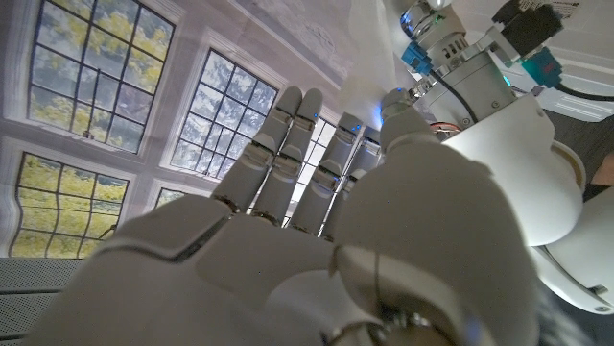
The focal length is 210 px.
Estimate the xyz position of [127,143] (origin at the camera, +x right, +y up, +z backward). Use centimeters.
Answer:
(-39.7, 7.3, -46.2)

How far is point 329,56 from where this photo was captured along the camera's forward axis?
1.874 ft

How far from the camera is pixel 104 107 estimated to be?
41.9cm

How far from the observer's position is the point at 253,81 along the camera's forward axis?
505 mm

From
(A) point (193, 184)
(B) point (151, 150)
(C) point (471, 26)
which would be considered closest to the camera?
(C) point (471, 26)

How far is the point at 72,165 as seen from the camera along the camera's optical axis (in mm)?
444

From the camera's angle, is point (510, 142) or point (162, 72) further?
point (162, 72)

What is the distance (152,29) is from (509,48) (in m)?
0.529

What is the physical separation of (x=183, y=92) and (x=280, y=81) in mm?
218

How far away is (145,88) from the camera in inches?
16.92

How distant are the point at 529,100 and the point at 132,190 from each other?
2.279ft

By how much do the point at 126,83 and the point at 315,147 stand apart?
45.5cm

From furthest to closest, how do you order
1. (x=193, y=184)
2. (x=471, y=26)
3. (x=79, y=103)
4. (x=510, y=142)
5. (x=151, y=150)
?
1. (x=193, y=184)
2. (x=151, y=150)
3. (x=79, y=103)
4. (x=471, y=26)
5. (x=510, y=142)

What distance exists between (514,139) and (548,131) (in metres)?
0.024

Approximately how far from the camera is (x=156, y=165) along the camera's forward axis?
0.506 m

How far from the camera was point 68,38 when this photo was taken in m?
0.359

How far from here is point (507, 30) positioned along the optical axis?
162mm

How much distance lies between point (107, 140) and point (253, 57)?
349 mm

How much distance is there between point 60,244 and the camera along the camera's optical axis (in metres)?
0.517

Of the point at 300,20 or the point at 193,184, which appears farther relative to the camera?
the point at 193,184

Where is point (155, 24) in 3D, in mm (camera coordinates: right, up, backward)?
(-286, 265, -394)

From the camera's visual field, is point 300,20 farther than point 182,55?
Yes

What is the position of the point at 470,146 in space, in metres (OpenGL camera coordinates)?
(0.135, 0.026, -0.181)
